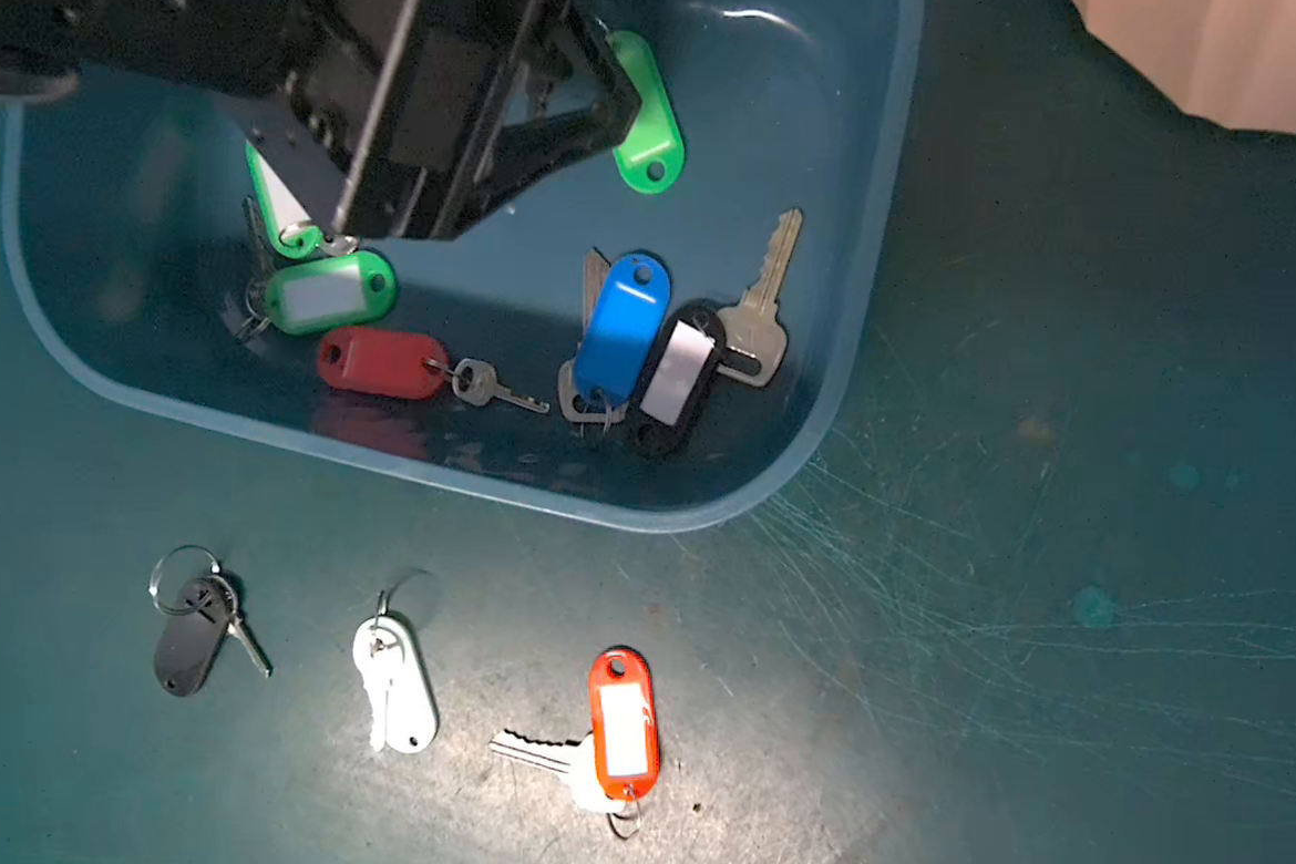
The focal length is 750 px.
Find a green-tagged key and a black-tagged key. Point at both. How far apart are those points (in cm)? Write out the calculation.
Green-tagged key: at (651, 154), depth: about 24.2 cm
Black-tagged key: at (194, 634), depth: about 28.8 cm
Gap across the image: about 23.4 cm
Depth gap = 28.8 - 24.2 = 4.6 cm
Distance = sqrt(gap across the image^2 + depth gap^2) = sqrt(23.4^2 + 4.6^2) = 23.8 cm
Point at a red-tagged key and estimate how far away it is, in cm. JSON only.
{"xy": [378, 361], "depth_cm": 26.2}
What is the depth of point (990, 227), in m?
0.23
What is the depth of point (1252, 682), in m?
0.23
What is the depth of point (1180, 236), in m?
0.22
